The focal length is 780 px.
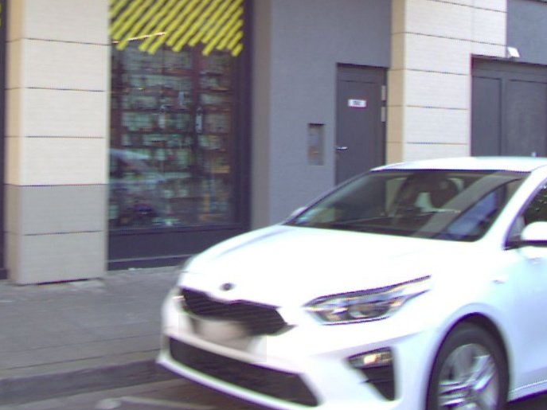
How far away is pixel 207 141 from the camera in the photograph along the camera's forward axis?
952 inches

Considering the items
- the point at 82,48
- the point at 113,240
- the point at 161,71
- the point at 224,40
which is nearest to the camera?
the point at 82,48

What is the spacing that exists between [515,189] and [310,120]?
4.60m

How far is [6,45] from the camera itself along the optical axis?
22.3 feet

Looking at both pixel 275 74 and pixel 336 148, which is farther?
pixel 336 148

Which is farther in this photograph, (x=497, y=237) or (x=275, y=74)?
(x=275, y=74)

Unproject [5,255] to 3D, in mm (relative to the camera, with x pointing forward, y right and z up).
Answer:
(6866, -2408, -468)

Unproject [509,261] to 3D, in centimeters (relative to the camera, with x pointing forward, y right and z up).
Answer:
(454, 121, -27)

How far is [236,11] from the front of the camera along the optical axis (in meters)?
8.71

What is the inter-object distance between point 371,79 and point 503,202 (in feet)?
17.9

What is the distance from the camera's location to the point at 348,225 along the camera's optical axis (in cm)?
491

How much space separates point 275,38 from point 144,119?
28.5 meters

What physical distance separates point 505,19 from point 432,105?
7.18 feet

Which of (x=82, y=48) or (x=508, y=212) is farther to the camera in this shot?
(x=82, y=48)

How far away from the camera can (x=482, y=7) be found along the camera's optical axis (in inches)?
428

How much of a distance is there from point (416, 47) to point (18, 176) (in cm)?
542

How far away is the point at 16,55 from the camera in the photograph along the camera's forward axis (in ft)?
21.8

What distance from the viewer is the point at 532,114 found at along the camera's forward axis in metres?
12.3

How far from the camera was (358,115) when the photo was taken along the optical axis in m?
9.84

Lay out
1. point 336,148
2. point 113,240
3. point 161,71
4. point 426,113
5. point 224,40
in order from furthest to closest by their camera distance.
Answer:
1. point 161,71
2. point 426,113
3. point 336,148
4. point 224,40
5. point 113,240

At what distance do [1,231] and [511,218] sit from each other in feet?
14.7

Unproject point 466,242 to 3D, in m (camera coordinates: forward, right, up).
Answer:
(4.48, 0.98, -0.18)

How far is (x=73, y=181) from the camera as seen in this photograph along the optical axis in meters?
7.13
